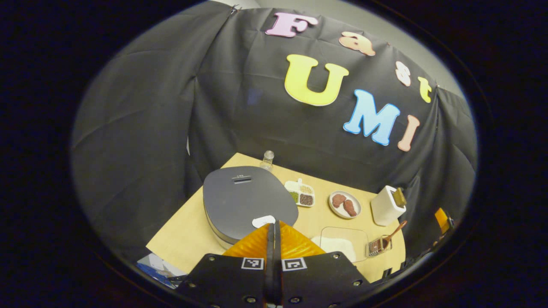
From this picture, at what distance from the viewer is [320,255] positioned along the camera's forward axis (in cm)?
6.5

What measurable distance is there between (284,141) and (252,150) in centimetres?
20.9

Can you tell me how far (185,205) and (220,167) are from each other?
516 mm

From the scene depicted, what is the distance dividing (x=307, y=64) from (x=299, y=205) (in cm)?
83.9

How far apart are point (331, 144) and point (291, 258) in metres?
0.793

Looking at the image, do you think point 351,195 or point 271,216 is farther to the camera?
point 351,195

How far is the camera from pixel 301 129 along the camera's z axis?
2.480 feet

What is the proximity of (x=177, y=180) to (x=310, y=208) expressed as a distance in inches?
33.26

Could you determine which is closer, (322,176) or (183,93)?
(183,93)

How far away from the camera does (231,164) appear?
2.478ft

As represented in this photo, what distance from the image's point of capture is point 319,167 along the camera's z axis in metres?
0.853

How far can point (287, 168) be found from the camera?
0.881m

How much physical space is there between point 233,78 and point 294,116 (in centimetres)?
43.7

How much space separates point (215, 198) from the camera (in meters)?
0.294

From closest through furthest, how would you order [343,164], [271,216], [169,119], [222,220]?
[222,220] < [271,216] < [169,119] < [343,164]

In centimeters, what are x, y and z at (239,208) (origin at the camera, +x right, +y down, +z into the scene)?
(-8.4, 13.4, 29.1)

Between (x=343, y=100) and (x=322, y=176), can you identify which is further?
(x=322, y=176)

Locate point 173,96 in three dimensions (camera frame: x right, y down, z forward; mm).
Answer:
(-559, -377, 510)

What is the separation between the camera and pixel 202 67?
0.575 metres

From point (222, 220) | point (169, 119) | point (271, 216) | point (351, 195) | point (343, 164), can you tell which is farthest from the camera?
point (343, 164)

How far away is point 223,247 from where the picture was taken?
0.327 m

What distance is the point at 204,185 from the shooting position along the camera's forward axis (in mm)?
316

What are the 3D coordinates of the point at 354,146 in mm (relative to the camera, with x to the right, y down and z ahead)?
(495, -82, 756)
